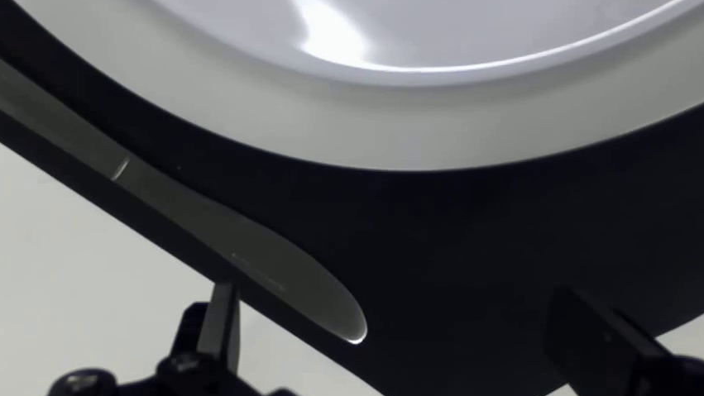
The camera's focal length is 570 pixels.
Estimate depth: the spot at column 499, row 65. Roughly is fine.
13 cm
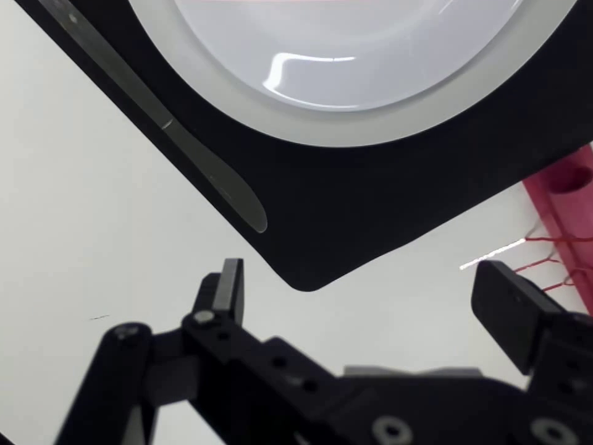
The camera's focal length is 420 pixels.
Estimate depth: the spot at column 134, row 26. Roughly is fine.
25 cm
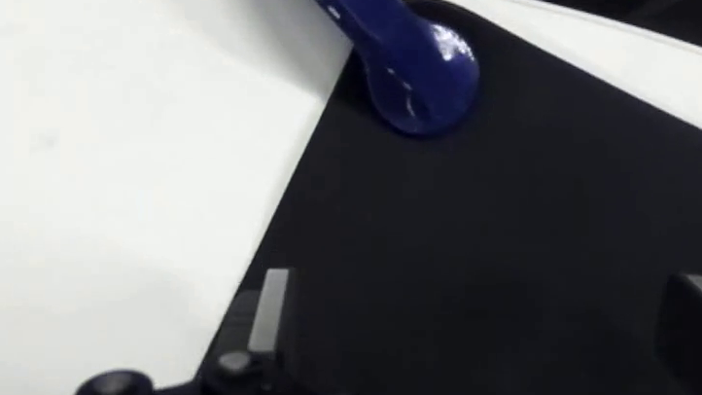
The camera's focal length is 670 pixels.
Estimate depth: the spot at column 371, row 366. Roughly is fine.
19 cm
